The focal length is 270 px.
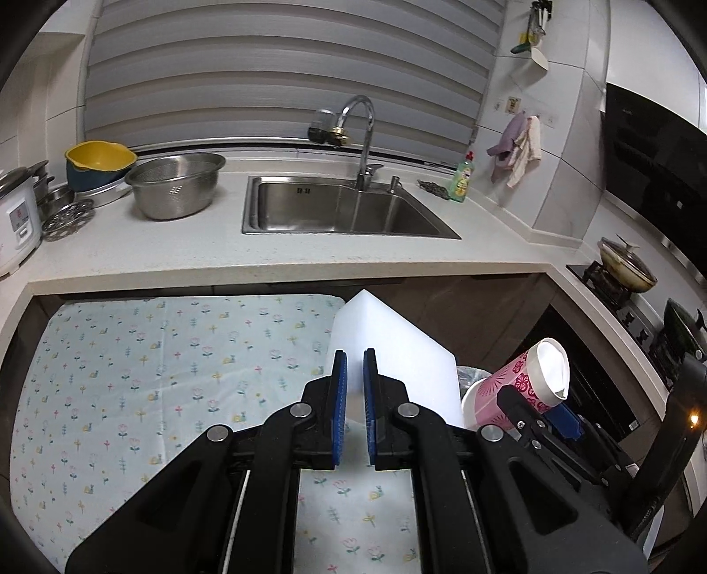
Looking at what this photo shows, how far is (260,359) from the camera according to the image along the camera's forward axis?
0.381m

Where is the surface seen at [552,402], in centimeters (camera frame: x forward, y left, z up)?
(14.4, -14.2, -8.3)

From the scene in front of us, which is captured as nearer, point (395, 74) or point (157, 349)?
point (157, 349)

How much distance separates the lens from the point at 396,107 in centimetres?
88.7

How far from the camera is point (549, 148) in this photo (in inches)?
27.72

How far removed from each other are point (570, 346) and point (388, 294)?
0.707 m

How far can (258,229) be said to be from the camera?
0.557m

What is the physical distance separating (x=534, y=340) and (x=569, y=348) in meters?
0.164

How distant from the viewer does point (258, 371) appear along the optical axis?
0.364 m

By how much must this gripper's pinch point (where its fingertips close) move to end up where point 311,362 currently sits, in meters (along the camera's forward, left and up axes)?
(0.267, 0.064, -0.080)

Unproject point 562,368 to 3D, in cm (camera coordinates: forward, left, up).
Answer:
(15.6, -15.8, -6.3)

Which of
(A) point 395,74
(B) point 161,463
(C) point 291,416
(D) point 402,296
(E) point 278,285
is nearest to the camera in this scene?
(C) point 291,416

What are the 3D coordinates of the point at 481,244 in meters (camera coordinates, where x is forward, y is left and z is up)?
(0.726, -0.371, 0.122)

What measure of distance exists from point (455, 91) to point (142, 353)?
1342mm

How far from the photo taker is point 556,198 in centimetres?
78.8

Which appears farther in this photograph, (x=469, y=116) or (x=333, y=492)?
(x=469, y=116)

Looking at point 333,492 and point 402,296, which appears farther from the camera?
point 402,296

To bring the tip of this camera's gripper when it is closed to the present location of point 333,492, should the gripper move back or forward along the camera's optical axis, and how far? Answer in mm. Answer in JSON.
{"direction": "forward", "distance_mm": 117}

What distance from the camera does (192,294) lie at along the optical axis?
0.459m

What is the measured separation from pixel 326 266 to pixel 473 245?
0.446 m

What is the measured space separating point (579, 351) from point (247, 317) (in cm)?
99.1

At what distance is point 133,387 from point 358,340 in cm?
37.6

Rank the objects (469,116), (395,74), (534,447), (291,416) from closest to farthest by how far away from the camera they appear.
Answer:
(291,416), (534,447), (395,74), (469,116)

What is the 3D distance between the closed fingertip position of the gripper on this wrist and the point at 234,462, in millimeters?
83

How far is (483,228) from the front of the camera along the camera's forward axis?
0.847 meters

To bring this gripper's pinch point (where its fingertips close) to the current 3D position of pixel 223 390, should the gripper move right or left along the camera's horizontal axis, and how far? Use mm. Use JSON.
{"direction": "left", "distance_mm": 180}

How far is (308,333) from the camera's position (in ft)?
1.446
